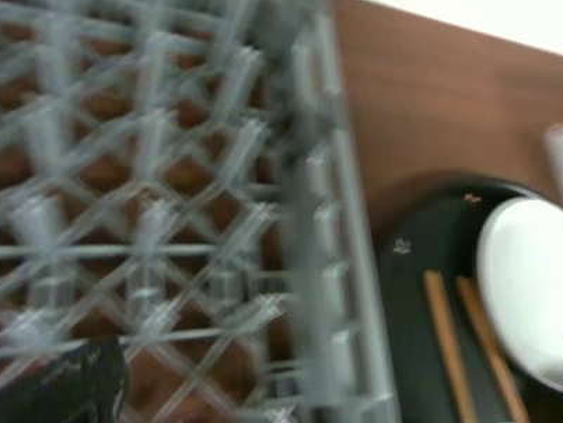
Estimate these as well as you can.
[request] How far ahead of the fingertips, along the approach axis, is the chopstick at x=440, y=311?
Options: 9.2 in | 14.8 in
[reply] 9.2 in
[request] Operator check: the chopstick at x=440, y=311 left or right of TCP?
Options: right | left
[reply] right
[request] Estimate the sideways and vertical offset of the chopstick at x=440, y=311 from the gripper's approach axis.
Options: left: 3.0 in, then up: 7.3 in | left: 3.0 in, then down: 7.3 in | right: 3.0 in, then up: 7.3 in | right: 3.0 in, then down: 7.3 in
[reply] right: 3.0 in, then down: 7.3 in
